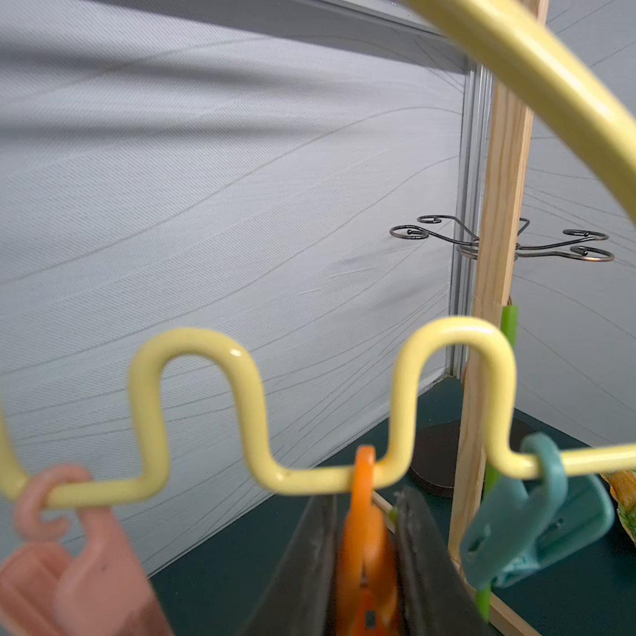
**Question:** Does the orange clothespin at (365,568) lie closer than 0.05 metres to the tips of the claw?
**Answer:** yes

